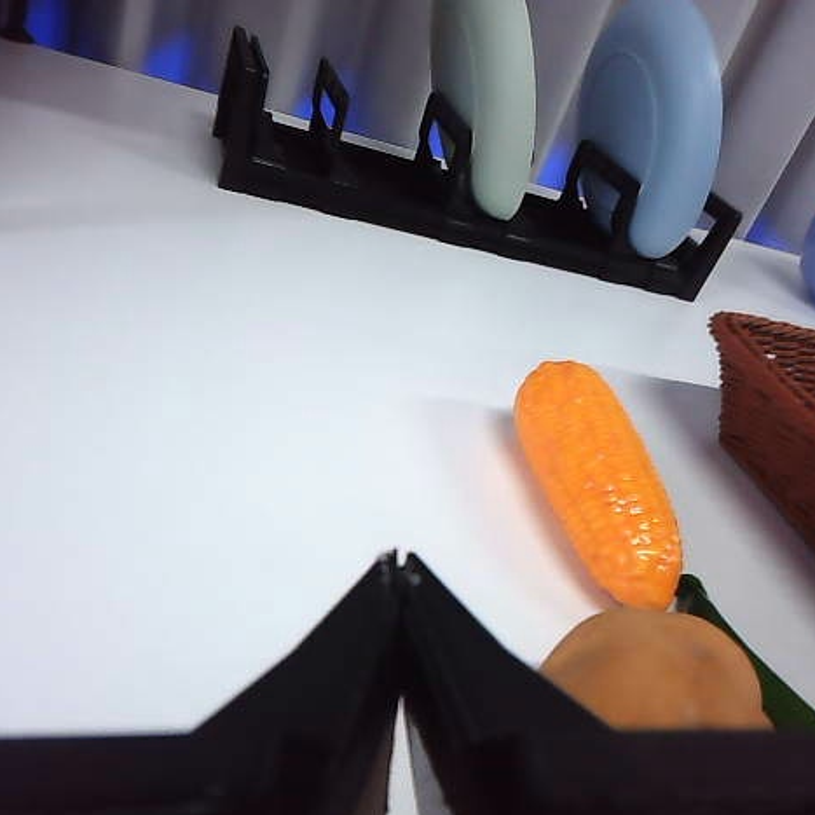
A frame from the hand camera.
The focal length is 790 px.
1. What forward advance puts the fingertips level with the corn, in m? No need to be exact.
The corn: 0.17 m.
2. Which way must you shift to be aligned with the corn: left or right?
My answer: right.
